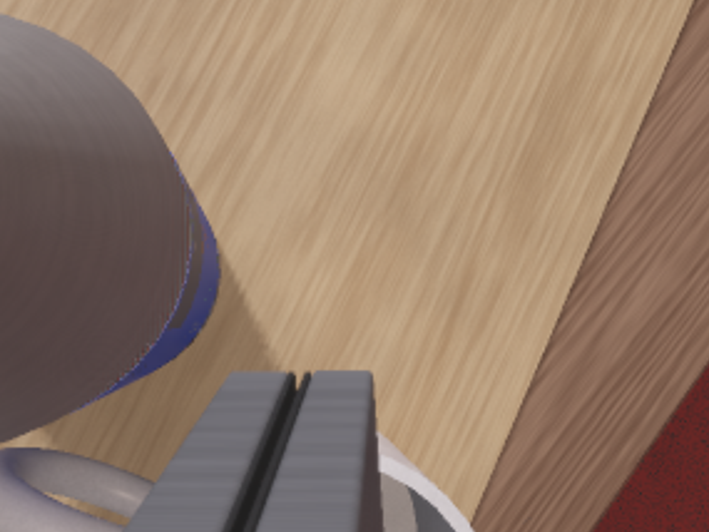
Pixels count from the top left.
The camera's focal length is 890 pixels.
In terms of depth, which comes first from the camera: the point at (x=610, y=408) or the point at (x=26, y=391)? the point at (x=26, y=391)
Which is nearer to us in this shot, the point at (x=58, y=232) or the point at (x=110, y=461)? the point at (x=58, y=232)
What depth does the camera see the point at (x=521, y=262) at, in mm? 272 millimeters
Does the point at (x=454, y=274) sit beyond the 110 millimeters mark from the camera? yep
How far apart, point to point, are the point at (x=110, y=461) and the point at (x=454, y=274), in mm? 108 millimeters
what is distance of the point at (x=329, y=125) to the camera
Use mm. 269 millimeters
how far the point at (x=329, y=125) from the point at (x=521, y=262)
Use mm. 72 millimeters
